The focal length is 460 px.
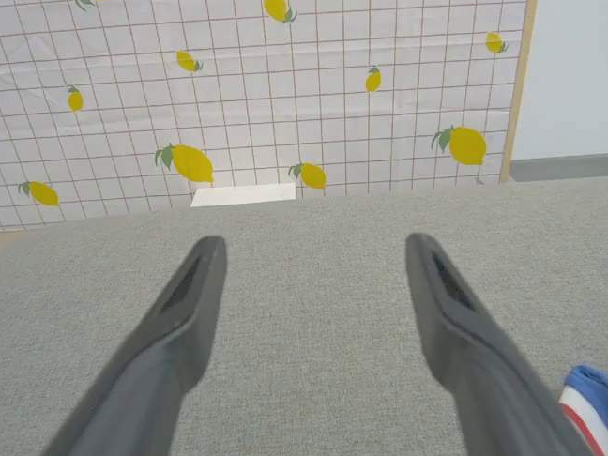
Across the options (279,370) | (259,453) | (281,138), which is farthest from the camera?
(281,138)

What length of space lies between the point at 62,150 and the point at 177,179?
9.01 inches

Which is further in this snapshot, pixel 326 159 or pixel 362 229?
pixel 326 159

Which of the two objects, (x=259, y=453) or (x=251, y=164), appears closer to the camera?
(x=259, y=453)

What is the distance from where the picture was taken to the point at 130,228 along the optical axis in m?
0.44

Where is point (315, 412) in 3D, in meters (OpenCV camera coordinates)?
(0.006, 0.099, 0.249)

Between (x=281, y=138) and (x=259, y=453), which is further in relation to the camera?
(x=281, y=138)

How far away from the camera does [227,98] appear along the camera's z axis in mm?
855

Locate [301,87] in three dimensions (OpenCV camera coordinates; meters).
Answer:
(-0.005, -0.260, 0.849)

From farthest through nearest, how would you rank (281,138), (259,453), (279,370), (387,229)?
(281,138)
(387,229)
(279,370)
(259,453)

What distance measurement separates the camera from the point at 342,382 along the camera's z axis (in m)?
0.27

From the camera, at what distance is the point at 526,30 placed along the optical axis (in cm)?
81.0

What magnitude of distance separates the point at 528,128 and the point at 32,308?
1.09m

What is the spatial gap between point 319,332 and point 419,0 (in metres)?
0.69

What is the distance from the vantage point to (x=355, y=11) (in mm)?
784

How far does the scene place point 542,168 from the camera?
113.8cm

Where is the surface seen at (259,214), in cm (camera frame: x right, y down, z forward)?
(-4.3, -1.3, 43.8)

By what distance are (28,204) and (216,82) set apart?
1.593 feet

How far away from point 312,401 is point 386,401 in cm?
4.0

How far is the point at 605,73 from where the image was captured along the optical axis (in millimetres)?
1034

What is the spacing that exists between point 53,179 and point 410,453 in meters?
0.92

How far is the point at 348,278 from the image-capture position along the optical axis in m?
0.34

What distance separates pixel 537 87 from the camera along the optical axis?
104.2 cm
